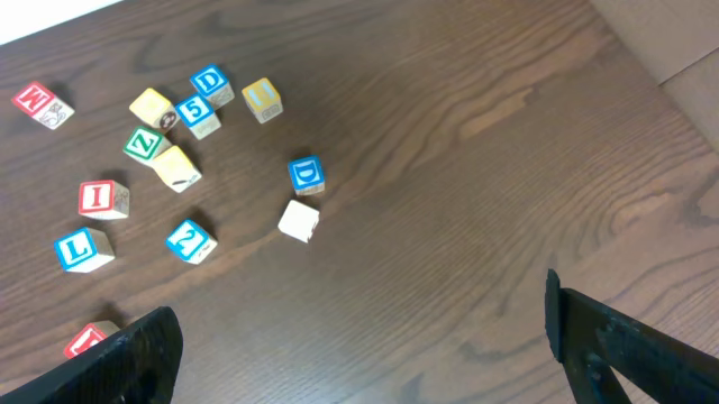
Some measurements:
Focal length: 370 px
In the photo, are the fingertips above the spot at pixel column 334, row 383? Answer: Yes.
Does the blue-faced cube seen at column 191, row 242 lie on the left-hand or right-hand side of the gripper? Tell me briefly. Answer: Left, I think.
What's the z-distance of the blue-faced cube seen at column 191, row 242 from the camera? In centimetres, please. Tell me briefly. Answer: 34.5 centimetres, roughly.
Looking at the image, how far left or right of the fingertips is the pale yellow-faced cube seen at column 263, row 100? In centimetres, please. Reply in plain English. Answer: For the pale yellow-faced cube seen at column 263, row 100: 10.2 centimetres to the left.
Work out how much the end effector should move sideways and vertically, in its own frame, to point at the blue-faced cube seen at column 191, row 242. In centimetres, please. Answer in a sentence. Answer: The alignment correction needed for the blue-faced cube seen at column 191, row 242 in the gripper's own frame is 15.8 centimetres to the left and 10.9 centimetres down.
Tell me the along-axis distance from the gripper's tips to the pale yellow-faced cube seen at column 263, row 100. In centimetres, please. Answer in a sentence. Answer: It's 32.7 centimetres.
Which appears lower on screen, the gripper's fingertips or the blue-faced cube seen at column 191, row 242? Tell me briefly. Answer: In the picture, the gripper's fingertips appear lower than the blue-faced cube seen at column 191, row 242.
